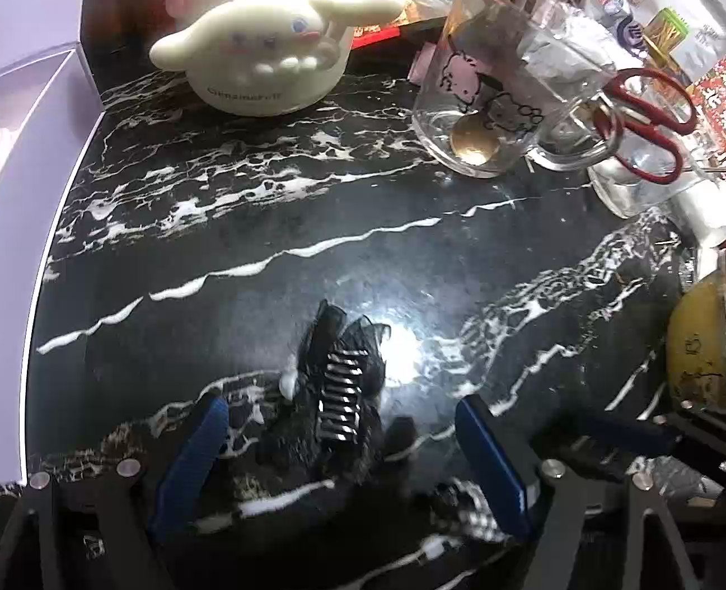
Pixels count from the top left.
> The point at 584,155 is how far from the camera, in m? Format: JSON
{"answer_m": 0.170}
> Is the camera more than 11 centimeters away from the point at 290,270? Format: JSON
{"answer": true}
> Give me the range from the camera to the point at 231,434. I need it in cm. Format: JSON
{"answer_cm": 12.6}
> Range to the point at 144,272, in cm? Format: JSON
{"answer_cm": 13.6}
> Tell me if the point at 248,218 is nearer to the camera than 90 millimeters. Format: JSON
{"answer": false}
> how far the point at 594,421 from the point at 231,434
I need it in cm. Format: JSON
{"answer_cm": 18.3}
